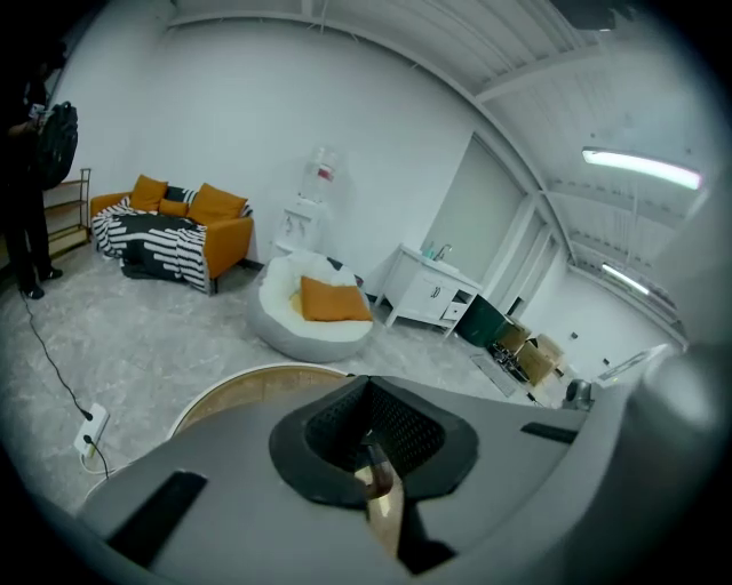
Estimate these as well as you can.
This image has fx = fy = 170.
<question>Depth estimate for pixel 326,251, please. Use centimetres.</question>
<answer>173.5 cm.</answer>
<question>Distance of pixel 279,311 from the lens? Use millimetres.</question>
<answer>934 mm.</answer>
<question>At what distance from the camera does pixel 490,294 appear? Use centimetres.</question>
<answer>258.5 cm.</answer>
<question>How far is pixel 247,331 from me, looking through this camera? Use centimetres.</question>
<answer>96.6 cm.</answer>
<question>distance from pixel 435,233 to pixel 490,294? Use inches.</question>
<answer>62.6 in.</answer>
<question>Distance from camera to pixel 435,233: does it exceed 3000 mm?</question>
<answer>No.</answer>
